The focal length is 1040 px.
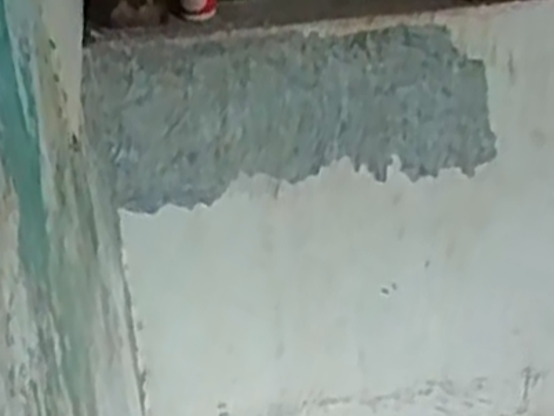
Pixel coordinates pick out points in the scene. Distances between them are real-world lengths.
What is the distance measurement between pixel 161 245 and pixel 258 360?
0.809 ft

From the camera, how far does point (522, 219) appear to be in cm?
142.0

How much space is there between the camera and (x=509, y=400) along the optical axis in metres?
1.61

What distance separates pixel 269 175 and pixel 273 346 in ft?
0.90

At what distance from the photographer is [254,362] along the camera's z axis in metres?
1.49

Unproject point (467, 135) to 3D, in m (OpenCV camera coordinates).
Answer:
(0.237, -0.089, 1.311)

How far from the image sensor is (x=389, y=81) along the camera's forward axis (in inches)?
49.55

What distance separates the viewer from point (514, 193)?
1386 mm

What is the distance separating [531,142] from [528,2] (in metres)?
0.18

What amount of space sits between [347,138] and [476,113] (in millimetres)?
158

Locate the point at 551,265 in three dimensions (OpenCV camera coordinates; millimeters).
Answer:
(384, 81, 1472)

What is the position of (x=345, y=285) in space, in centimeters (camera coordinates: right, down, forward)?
(9.5, 10.9, 144.7)

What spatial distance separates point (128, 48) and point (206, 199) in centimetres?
23.0

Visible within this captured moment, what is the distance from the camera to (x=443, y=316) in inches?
59.33

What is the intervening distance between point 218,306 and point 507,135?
440 millimetres

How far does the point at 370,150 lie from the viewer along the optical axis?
4.335 feet

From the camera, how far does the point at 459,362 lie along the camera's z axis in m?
1.55

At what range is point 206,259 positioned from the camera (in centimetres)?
137.4
